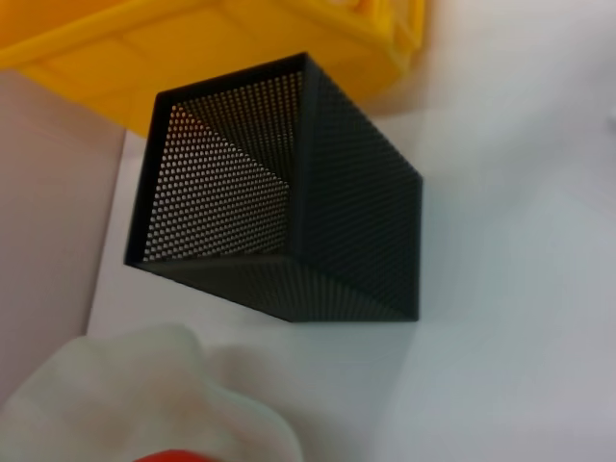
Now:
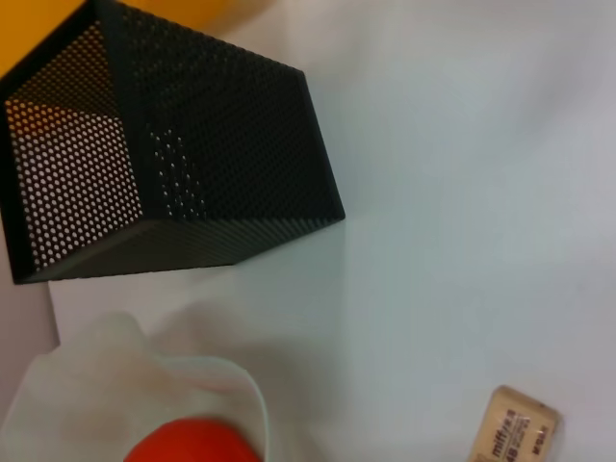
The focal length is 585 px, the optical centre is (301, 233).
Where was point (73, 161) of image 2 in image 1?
[203, 177]
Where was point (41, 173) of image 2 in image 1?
[177, 177]
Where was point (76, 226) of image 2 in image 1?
[187, 234]
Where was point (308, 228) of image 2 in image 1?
[381, 316]
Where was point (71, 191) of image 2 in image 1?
[194, 202]
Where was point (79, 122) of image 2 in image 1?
[218, 146]
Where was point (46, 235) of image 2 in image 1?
[162, 232]
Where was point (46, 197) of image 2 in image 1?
[174, 200]
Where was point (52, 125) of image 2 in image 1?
[198, 140]
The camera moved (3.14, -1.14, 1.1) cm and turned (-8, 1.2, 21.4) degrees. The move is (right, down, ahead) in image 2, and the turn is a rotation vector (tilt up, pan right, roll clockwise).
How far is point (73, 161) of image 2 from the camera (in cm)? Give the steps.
Match in image 1: (203, 177)
Lens distortion: small
Without the rotation = (203, 177) rotated by (8, -1.2, -21.4) degrees = (159, 138)
Disparity in x = 159 − 73 = 86 px
Pixels from centre = 159 − 301 = -142 px
Depth = (focal length × move right − pixels from centre × move ahead) / disparity = (585 × 3.14 − (-142) × 1.1) / 86 = (1836.9 − (-156.2)) / 86 = 1993.1 / 86 = 23.2 cm
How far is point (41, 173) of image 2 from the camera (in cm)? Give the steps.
Match in image 1: (177, 177)
Lens distortion: small
Without the rotation = (177, 177) rotated by (8, -1.2, -21.4) degrees = (135, 148)
Disparity in x = 135 − 41 = 94 px
Pixels from centre = 135 − 301 = -166 px
Depth = (focal length × move right − pixels from centre × move ahead) / disparity = (585 × 3.14 − (-166) × 1.1) / 94 = (1836.9 − (-182.6)) / 94 = 2019.5 / 94 = 21.5 cm
